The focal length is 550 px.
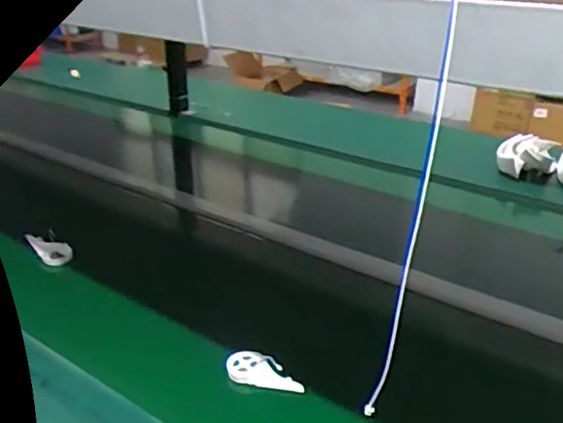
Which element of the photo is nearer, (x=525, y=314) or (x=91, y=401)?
(x=91, y=401)

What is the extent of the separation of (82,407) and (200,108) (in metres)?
1.406

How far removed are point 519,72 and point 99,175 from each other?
1166mm

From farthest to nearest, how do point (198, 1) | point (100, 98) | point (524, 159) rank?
point (100, 98) → point (524, 159) → point (198, 1)

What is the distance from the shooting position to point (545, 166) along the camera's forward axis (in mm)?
1212

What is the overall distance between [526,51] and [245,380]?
0.507 meters

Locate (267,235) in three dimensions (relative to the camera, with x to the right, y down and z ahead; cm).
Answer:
(-2.6, 4.4, 100.4)

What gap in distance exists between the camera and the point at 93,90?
83.88 inches

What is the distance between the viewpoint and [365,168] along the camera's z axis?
1.347 metres

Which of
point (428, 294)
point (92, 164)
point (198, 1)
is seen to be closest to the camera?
point (198, 1)

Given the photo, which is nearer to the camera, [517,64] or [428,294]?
[517,64]

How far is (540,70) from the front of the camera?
25.4cm

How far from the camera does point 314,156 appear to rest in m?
1.452

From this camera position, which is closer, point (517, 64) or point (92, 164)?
point (517, 64)

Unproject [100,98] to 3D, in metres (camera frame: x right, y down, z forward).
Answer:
(-0.682, -0.427, 2.086)

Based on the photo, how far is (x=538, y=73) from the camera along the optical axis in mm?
253

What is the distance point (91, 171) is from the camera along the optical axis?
129.7cm

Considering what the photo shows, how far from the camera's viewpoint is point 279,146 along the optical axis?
1.561 metres

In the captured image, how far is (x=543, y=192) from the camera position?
117.8 centimetres

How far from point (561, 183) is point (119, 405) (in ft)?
3.253

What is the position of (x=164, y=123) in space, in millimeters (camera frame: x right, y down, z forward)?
(-383, -289, 1811)

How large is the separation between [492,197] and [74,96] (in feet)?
5.139
